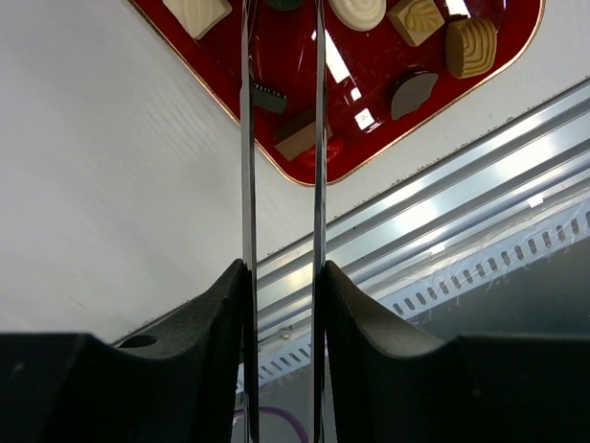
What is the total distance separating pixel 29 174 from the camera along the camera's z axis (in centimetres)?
24.8

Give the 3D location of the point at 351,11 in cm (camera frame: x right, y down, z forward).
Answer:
(2.9, -10.9, 19.5)

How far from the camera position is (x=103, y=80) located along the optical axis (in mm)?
219

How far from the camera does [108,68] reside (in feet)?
0.71

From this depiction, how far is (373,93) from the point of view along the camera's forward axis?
22.9 centimetres

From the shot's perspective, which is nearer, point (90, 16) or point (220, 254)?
point (90, 16)

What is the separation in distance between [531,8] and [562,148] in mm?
109

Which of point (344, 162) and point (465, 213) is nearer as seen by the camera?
point (344, 162)

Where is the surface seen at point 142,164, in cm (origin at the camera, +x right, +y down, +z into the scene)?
(-10.2, -3.8, 24.9)

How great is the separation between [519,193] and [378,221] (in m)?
0.11

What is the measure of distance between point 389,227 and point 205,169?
0.469 feet

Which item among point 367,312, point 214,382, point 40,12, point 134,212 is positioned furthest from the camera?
point 134,212

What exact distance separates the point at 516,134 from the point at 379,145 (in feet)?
0.33

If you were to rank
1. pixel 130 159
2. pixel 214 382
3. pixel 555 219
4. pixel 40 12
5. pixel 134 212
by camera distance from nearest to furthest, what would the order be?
pixel 214 382 → pixel 40 12 → pixel 130 159 → pixel 134 212 → pixel 555 219

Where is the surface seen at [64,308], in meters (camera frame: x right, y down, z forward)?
(-0.197, 0.074, 0.316)

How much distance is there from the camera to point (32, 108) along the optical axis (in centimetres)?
22.5

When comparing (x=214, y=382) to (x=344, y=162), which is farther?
(x=344, y=162)

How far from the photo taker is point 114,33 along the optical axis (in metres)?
0.20

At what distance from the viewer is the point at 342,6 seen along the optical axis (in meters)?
0.19

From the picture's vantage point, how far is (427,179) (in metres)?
0.27

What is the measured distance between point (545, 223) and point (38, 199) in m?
0.38

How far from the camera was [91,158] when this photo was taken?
244 mm
